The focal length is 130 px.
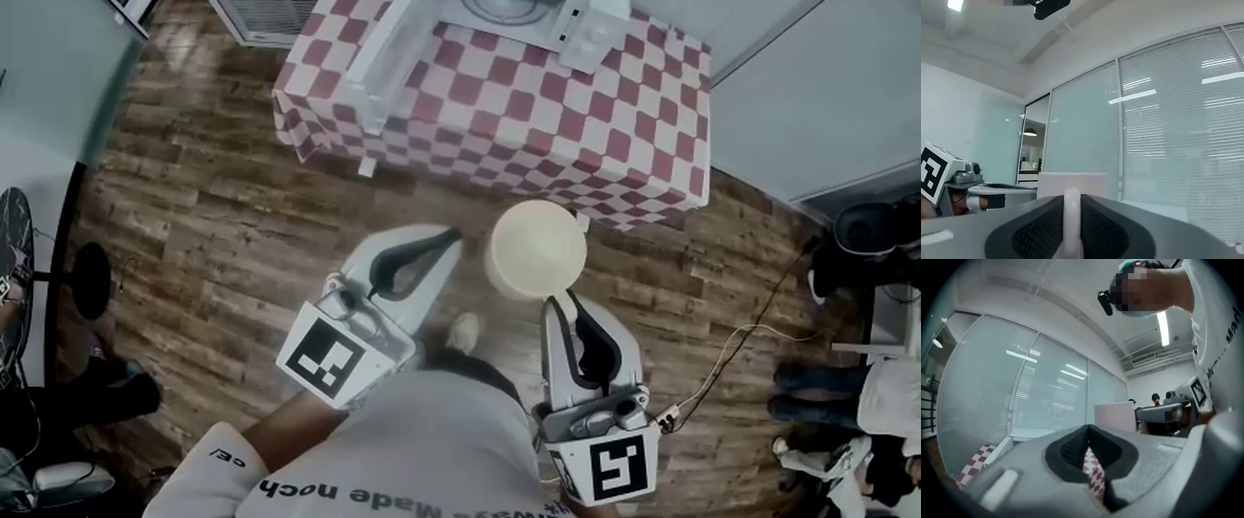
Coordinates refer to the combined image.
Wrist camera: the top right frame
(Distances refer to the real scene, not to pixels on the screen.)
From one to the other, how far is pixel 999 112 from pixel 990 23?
203.0cm

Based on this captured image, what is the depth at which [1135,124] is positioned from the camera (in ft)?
4.135

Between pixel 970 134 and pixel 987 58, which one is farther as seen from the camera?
pixel 987 58

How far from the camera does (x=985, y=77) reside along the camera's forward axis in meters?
2.434

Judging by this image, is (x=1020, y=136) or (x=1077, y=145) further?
(x=1020, y=136)

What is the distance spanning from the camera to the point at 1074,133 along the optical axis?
174.5 cm

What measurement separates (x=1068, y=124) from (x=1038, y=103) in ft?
4.162

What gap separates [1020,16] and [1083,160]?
296.5 centimetres

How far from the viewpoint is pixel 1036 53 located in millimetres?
2967

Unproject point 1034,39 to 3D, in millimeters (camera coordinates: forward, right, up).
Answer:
(2423, -1012, 1961)

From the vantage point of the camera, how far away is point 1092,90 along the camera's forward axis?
1702 mm

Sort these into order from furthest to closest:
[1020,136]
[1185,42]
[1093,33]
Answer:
1. [1020,136]
2. [1093,33]
3. [1185,42]

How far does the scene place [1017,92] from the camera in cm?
298.1

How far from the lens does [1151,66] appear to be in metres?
1.249

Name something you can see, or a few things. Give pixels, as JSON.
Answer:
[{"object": "handle", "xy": [1070, 230]}]

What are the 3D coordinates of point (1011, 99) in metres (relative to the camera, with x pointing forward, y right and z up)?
(2.773, -1.645, 0.716)

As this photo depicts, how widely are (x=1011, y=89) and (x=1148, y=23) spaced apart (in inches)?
119.45

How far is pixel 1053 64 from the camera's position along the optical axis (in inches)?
98.03
